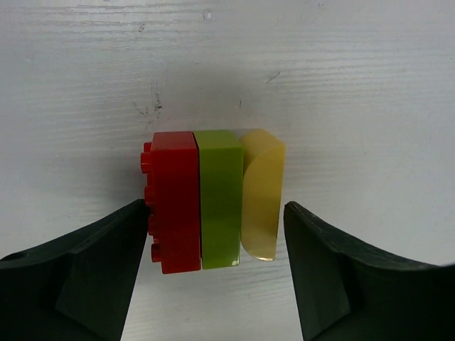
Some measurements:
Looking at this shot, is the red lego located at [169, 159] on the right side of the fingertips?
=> No.
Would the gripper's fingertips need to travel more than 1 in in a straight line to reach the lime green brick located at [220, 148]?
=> Yes.
